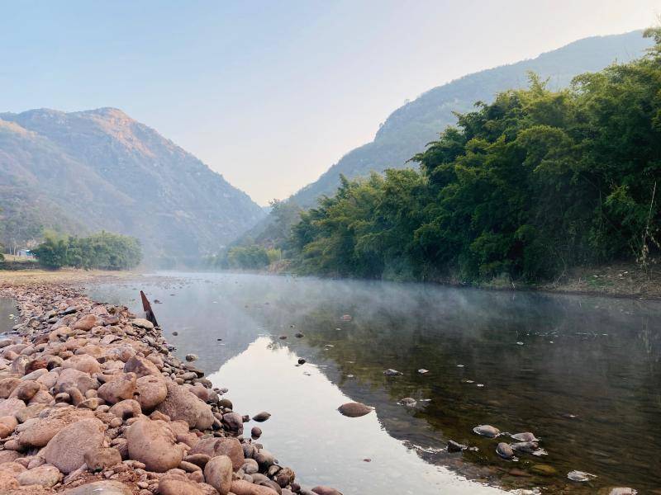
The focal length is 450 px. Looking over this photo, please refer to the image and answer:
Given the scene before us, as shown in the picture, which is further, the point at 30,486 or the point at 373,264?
the point at 373,264

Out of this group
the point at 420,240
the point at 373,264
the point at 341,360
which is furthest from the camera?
the point at 373,264

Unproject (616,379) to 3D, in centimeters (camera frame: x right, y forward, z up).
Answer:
(528, 830, -243)

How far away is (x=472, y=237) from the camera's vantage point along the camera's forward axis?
108 ft

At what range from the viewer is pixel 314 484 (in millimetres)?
4711

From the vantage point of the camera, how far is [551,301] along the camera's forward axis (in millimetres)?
22234

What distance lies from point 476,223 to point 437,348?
2116 cm

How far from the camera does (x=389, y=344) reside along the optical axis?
12.4 meters

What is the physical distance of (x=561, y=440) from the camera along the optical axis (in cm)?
556

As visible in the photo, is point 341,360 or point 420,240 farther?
point 420,240

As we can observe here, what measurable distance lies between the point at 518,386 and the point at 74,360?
7329 mm

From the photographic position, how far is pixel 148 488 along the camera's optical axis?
3.57 m

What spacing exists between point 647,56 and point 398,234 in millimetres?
24065

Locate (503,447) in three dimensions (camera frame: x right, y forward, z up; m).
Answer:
(2.01, 5.23, -2.33)

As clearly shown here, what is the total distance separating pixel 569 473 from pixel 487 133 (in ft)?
106

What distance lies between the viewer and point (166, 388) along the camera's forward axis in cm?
559

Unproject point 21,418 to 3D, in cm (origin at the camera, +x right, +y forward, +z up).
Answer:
(-344, 501, -191)

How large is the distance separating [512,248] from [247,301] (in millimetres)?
17657

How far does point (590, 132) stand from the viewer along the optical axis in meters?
22.6

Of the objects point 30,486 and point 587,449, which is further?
point 587,449

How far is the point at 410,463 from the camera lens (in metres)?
5.16

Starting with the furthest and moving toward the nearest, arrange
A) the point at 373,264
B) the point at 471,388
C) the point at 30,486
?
the point at 373,264 > the point at 471,388 > the point at 30,486

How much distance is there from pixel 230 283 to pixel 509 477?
56193 millimetres
